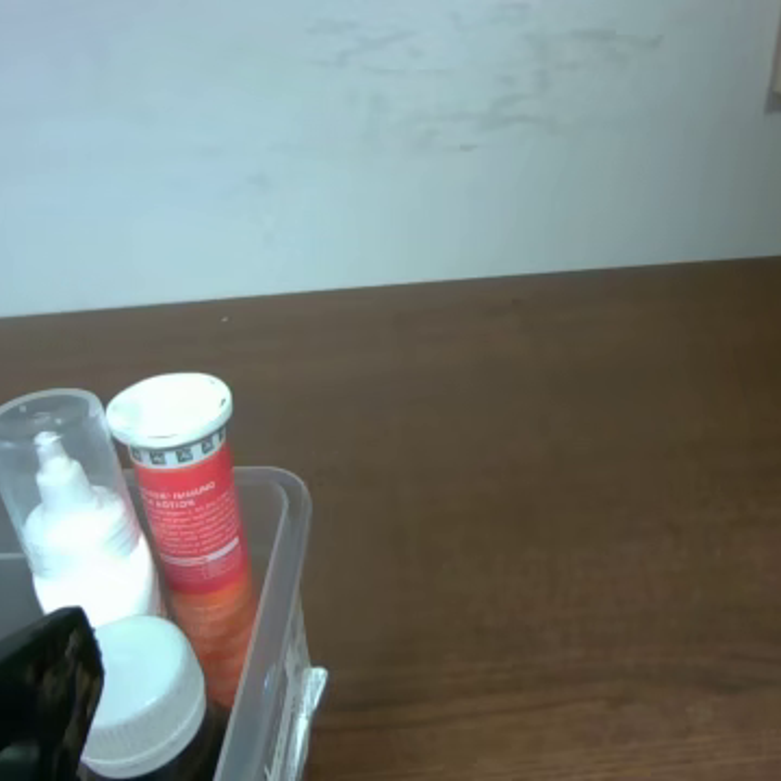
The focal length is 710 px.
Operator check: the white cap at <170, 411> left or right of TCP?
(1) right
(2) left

(2) left

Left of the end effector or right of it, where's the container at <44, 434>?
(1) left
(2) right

(1) left

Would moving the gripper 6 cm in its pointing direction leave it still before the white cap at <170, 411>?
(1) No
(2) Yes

(2) Yes

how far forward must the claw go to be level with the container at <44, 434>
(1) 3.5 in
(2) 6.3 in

(1) 3.5 in

